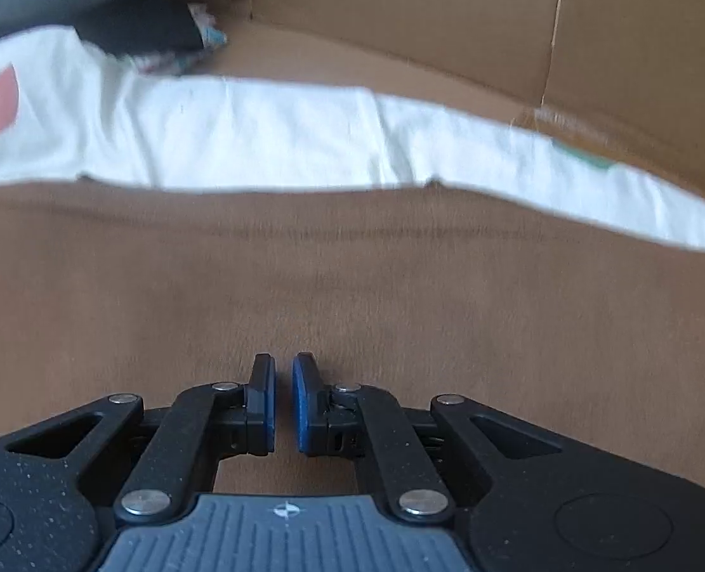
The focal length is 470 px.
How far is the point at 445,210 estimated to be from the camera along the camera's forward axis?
0.194 meters

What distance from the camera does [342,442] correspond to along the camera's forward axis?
0.312 feet

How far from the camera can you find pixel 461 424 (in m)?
0.082

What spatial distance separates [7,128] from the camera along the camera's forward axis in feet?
0.738

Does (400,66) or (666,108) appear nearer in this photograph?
(666,108)

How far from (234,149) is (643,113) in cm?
26.5

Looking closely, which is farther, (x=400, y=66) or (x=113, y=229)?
(x=400, y=66)

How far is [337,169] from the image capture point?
228 millimetres

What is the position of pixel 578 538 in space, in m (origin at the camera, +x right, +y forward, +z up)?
(0.030, 0.049, -0.032)

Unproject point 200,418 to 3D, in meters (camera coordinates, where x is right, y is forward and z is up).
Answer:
(-0.027, 0.079, -0.024)

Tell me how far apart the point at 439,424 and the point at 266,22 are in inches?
16.63

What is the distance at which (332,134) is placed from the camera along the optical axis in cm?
24.5

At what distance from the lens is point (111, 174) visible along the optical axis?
227 millimetres

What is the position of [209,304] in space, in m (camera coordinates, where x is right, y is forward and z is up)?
(-0.054, 0.172, -0.007)

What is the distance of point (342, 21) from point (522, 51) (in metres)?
0.160

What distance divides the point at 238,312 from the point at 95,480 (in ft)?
0.370

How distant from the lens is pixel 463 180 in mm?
225

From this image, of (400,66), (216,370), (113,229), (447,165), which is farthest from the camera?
(400,66)

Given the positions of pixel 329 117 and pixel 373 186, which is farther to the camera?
pixel 329 117

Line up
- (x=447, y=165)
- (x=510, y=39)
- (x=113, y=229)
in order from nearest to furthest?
1. (x=113, y=229)
2. (x=447, y=165)
3. (x=510, y=39)

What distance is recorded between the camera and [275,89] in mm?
274

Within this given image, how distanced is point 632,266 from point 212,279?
17.7 cm

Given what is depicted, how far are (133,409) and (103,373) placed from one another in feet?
0.302
